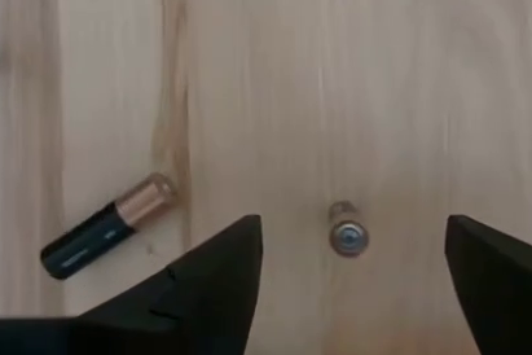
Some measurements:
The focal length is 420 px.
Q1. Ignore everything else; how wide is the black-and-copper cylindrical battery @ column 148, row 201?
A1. approx. 1.3 centimetres

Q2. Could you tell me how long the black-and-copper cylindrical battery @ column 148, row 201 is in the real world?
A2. approx. 4.8 centimetres

